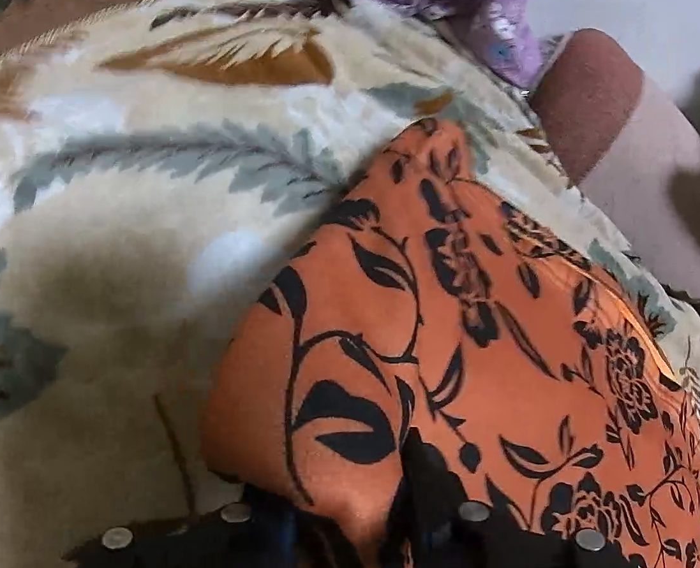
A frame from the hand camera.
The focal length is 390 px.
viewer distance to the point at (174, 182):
7 in.
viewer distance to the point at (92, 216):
6 in.
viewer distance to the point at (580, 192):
15 in.
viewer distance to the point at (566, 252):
10 in.
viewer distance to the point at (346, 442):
4 in.
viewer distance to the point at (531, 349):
7 in.
